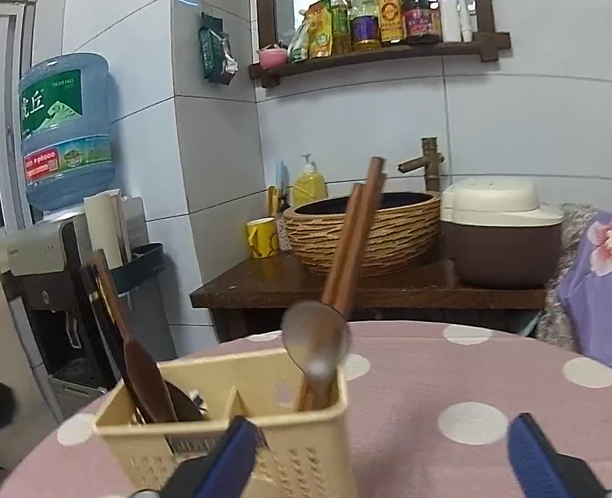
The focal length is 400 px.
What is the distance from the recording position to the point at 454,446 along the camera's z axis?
0.317 meters

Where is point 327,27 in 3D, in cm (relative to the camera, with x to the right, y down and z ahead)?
(3.3, -64.0, 103.0)

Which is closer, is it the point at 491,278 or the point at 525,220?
the point at 525,220

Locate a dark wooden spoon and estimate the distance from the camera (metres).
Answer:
(138, 356), 0.231 metres

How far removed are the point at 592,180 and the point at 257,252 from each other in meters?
1.004

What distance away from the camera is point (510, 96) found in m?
0.968

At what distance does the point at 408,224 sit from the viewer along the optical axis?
2.594 ft

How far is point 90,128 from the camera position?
2.850 feet

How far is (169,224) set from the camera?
1.003 m

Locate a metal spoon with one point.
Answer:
(317, 343)

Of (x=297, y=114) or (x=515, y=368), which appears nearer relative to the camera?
(x=515, y=368)

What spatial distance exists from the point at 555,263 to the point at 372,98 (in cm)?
72.7

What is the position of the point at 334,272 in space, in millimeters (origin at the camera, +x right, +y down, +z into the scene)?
(16, 13, 226)

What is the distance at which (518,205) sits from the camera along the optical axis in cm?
61.3

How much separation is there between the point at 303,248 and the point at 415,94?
57.8 cm

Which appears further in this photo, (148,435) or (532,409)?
(532,409)

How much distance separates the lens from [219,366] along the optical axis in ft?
0.787

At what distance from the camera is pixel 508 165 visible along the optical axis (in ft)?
3.343

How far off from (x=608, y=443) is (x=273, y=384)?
1.009 feet
